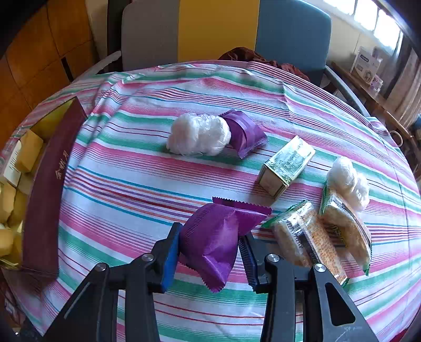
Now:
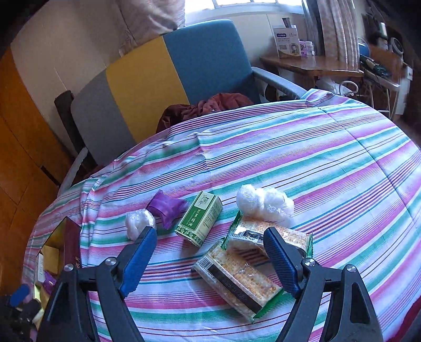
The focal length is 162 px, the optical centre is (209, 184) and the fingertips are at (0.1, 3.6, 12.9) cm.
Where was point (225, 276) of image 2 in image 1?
[313, 249]
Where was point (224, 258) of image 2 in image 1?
[314, 225]
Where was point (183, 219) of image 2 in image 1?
[275, 156]
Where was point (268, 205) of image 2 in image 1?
[357, 189]
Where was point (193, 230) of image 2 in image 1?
[291, 175]
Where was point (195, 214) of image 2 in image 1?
[293, 157]
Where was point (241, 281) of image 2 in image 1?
[325, 260]
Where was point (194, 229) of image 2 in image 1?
[292, 174]
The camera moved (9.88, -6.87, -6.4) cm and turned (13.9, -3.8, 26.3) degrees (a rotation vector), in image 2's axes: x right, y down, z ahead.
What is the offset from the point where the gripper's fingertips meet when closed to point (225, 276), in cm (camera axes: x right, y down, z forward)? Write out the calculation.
Match in image 1: (313, 249)
Lens distortion: too large to triangulate
Depth ≈ 15.6 cm
Right of the camera ≈ 1.7 cm
Down from the camera ≈ 10.2 cm
From the fingertips = (right, down, depth) - fingertips = (1.7, 10.2, 15.6) - (0.1, 3.6, 12.9) = (1.6, 6.6, 2.7) cm
Would the fingertips close on that exact spot? no
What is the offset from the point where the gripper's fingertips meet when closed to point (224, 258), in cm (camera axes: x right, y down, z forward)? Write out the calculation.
Match in image 1: (314, 225)
Lens distortion: too large to triangulate
Depth ≈ 17.2 cm
Right of the camera ≈ 1.7 cm
Down from the camera ≈ 8.6 cm
From the fingertips = (right, down, depth) - fingertips = (1.7, 8.6, 17.2) - (0.1, 3.6, 12.9) = (1.6, 5.0, 4.3) cm
Would the fingertips close on that exact spot? no
